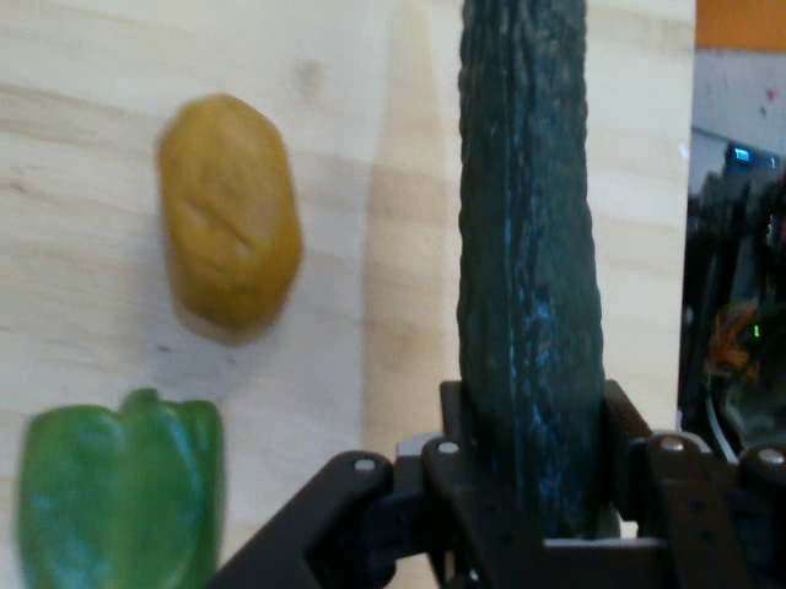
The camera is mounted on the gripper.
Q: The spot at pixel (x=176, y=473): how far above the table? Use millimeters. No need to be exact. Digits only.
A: 59
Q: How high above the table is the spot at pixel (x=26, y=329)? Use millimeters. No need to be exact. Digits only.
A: 0
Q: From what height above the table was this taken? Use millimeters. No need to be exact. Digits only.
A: 313
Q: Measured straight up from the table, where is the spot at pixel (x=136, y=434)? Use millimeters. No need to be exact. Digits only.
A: 59
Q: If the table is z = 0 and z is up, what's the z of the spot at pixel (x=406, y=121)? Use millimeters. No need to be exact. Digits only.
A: 0
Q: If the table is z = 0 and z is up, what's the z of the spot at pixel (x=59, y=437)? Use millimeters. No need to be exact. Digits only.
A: 61
